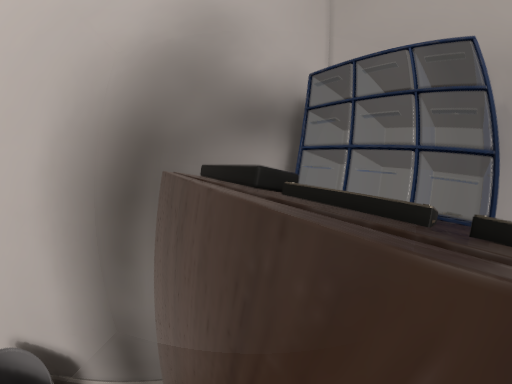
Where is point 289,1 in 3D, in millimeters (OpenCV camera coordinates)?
(118, -673, 501)

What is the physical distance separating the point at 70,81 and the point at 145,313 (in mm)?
564

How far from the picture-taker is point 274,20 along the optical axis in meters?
0.484

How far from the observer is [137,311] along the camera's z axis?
0.393 meters

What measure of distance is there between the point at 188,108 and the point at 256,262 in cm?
42.6

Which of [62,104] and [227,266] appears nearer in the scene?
[227,266]

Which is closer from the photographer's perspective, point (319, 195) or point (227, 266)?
point (227, 266)

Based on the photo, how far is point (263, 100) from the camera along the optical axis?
50.6 centimetres

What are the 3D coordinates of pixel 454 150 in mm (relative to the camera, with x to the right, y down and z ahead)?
(271, -57, 184)

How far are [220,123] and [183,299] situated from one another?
39.5cm

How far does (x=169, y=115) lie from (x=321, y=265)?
1.434 ft

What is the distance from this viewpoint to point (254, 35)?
18.13 inches

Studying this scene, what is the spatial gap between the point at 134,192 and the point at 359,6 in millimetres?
957

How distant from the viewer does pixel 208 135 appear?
0.444 m

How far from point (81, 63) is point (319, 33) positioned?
76.1cm

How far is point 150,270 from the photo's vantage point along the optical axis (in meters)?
0.407

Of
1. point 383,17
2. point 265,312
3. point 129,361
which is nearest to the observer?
point 265,312

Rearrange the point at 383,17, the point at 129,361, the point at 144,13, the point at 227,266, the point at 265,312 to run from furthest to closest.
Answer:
the point at 383,17
the point at 129,361
the point at 144,13
the point at 227,266
the point at 265,312

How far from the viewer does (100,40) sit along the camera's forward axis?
26.8 centimetres

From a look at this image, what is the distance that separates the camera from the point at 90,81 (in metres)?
0.283

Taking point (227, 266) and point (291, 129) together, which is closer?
point (227, 266)

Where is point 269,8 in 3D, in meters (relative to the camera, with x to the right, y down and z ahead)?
(0.043, -0.579, 0.468)

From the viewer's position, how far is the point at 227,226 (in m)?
0.091
